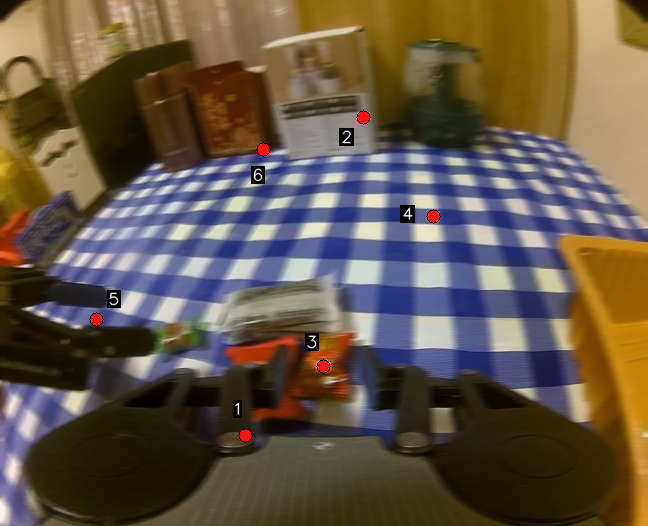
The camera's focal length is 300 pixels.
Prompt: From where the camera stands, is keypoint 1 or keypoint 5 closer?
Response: Keypoint 1.

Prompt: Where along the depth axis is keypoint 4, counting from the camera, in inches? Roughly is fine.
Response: 11 in.

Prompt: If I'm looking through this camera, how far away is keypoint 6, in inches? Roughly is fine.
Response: 18 in.

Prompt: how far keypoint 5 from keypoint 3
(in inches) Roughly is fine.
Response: 10 in.

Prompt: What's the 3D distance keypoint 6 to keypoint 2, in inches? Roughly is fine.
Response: 7 in.

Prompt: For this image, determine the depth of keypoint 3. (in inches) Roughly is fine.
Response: 7 in.

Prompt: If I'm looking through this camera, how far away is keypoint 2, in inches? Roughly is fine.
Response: 14 in.

